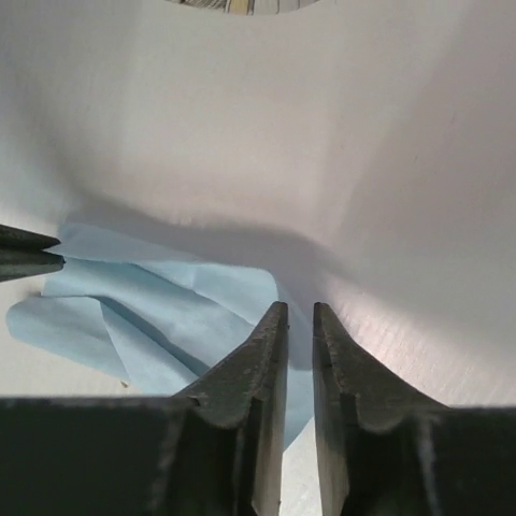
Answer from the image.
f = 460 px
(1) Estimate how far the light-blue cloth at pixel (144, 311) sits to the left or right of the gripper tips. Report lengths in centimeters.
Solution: left 6.7 centimeters
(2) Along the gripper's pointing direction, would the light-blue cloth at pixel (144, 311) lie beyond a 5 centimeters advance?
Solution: no
